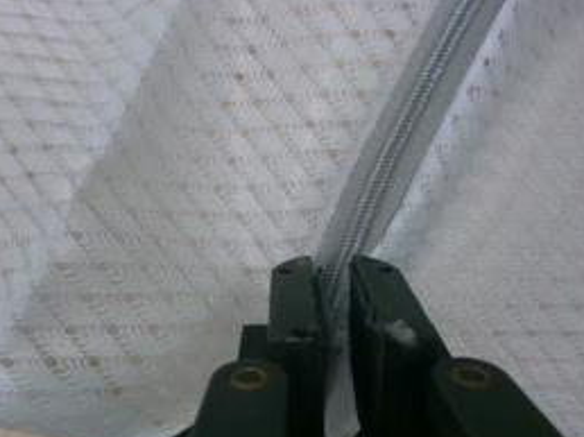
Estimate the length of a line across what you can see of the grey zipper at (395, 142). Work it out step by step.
Actual size ≈ 1.2 cm
Edges: (374, 132), (422, 156)
Size in pixels = √((422 − 374)² + (156 − 132)²) = 54 px
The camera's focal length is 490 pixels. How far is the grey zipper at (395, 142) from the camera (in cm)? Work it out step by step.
Depth = focal length × actual size ÷ size in pixels = 490 × 1.2 ÷ 54 = 10.9 cm
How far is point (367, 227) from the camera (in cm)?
10.4
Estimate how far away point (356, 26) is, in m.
0.127
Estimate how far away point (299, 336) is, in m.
0.075
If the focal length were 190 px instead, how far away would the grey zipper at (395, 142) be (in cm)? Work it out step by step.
Depth = focal length × actual size ÷ size in pixels = 190 × 1.2 ÷ 54 = 4.2 cm
